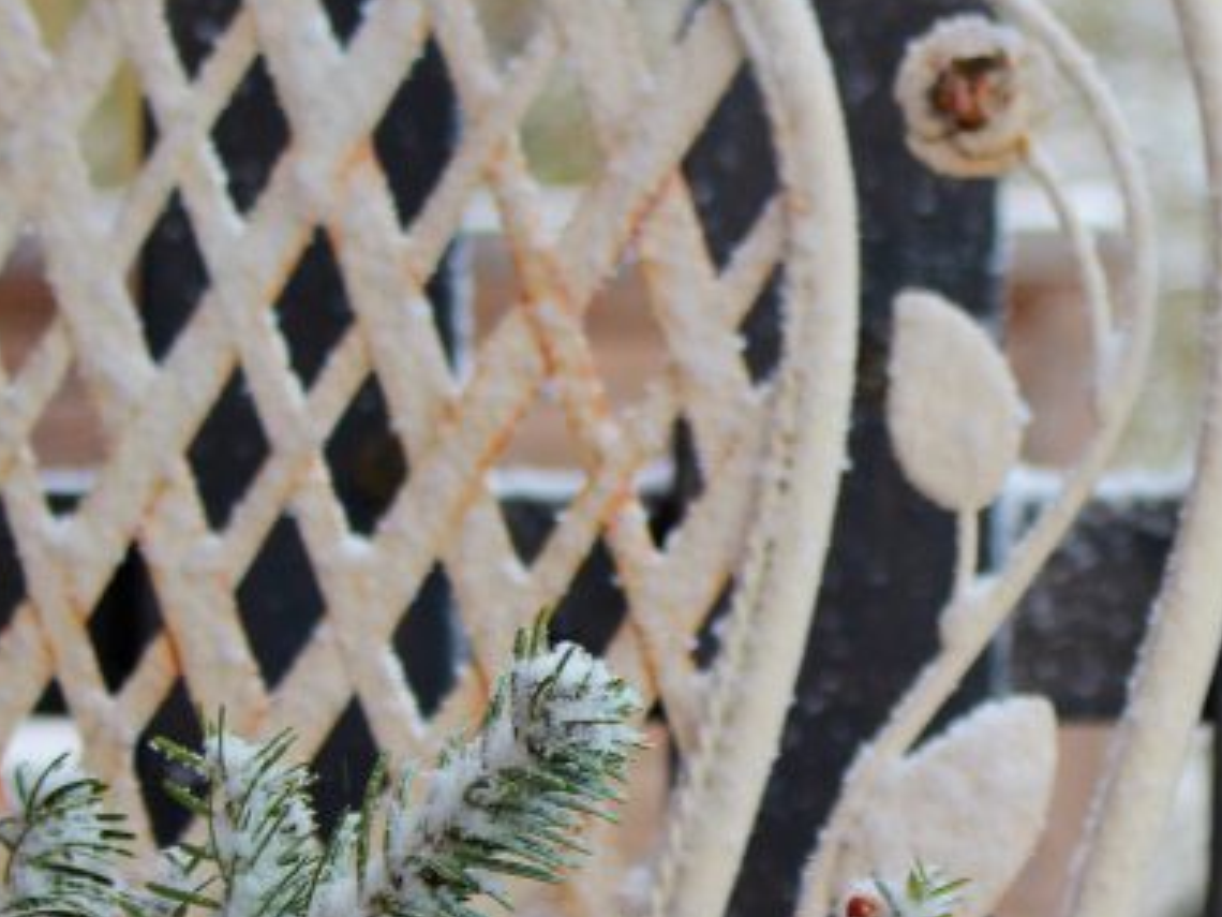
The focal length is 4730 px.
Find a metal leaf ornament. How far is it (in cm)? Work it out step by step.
Location: (963, 805)
Edges: (834, 873), (1056, 725)
Size in the image = √((1056 - 834)² + (873 - 725)²) = 267 px
True size ≈ 5.2 cm
Distance from the camera = focal length × true size / size in the image = 4730 × 5.2 / 267 = 92.1 cm
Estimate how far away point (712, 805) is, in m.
0.929
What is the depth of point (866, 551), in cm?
102.6
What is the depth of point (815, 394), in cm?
93.7
